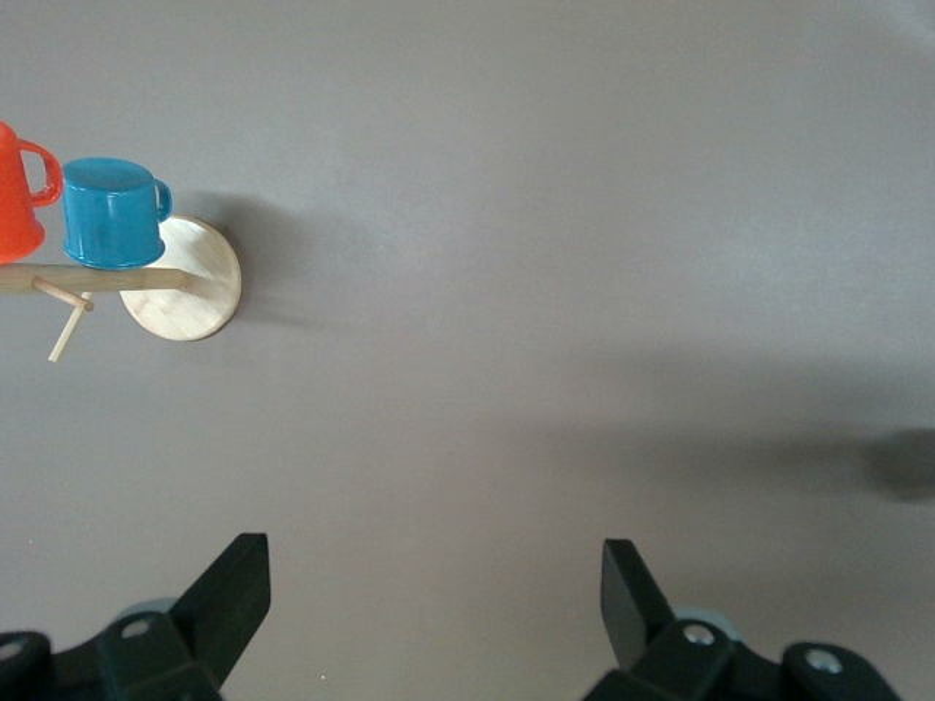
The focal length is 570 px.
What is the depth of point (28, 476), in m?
0.642
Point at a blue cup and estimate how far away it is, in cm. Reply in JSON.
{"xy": [114, 203], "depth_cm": 44.1}
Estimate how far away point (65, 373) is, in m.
0.625
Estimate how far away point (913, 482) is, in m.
0.601
